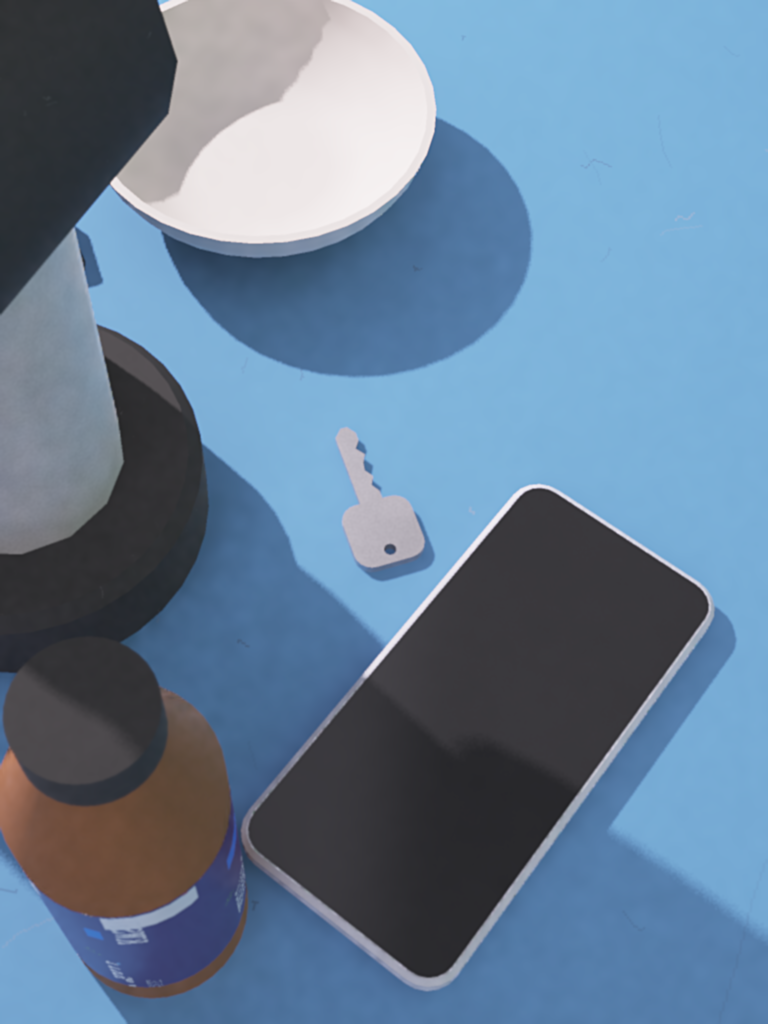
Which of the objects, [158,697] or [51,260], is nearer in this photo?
[158,697]

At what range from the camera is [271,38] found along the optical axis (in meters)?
0.549

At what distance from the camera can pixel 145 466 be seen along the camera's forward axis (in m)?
0.437

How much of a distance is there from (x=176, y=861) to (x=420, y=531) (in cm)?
18.0

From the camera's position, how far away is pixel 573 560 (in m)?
0.457

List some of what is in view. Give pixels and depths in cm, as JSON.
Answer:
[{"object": "bowl", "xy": [280, 126], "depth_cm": 54.6}, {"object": "phone", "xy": [477, 735], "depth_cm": 42.8}]

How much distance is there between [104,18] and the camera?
0.304 meters

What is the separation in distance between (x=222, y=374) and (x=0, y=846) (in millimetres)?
171

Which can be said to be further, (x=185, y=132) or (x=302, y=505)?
(x=185, y=132)

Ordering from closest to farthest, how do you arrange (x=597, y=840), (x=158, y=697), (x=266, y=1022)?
(x=158, y=697), (x=266, y=1022), (x=597, y=840)

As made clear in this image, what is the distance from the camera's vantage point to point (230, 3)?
1.772 feet

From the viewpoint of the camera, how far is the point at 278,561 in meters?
0.462

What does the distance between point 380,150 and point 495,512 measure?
149 millimetres

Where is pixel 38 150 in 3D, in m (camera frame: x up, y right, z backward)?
(0.073, -0.070, -0.297)

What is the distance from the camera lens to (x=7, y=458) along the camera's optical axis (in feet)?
1.245

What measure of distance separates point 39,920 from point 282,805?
0.073m

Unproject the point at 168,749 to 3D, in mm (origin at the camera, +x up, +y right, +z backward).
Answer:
(-48, -43, -297)

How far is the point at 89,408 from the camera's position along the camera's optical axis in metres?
0.393
